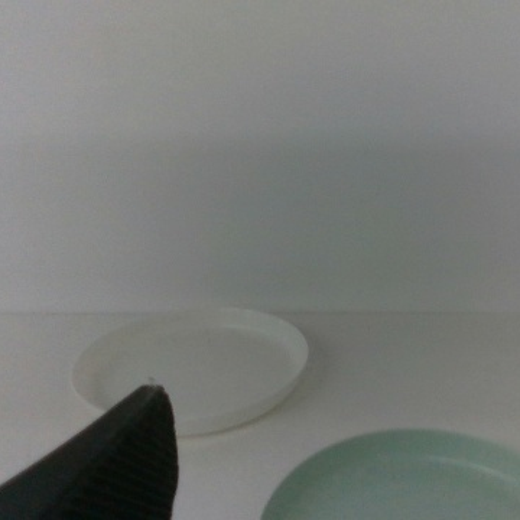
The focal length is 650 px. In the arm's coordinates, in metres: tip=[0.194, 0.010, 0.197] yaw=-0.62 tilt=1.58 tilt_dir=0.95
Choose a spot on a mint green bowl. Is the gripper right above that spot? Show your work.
Mint green bowl: pixel (413, 477)
Spot straight below the gripper: below the image
Error right in the image ~ 0.048 m
Error up in the image ~ 0.249 m
Image right, in the arm's axes = (cos(yaw), sin(yaw)) = (cos(-0.62), sin(-0.62)) = (0.814, -0.581)
Image up, in the arm's axes = (-sin(yaw), cos(yaw)) = (0.581, 0.814)
Move = error right * image right + error up * image up = 0.048 * (0.814, -0.581) + 0.249 * (0.581, 0.814) = (0.184, 0.175) m
Goal = tip + move = (0.194, 0.010) + (0.184, 0.175) = (0.378, 0.185) m
Length of the move = sqrt(0.184**2 + 0.175**2) = 0.254 m
Lined up (within 0.02 m)? 0.254 >= 0.02, so no
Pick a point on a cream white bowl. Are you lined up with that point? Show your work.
Cream white bowl: pixel (188, 367)
Spot straight below the gripper: below the image
Error right in the image ~ -0.125 m
Error up in the image ~ 0.376 m
Image right, in the arm's axes = (cos(yaw), sin(yaw)) = (cos(-0.62), sin(-0.62)) = (0.814, -0.581)
Image up, in the arm's axes = (-sin(yaw), cos(yaw)) = (0.581, 0.814)
Move = error right * image right + error up * image up = -0.125 * (0.814, -0.581) + 0.376 * (0.581, 0.814) = (0.117, 0.379) m
Goal = tip + move = (0.194, 0.010) + (0.117, 0.379) = (0.311, 0.389) m
Length of the move = sqrt(0.117**2 + 0.379**2) = 0.397 m
Lined up (within 0.02 m)? 0.397 >= 0.02, so no
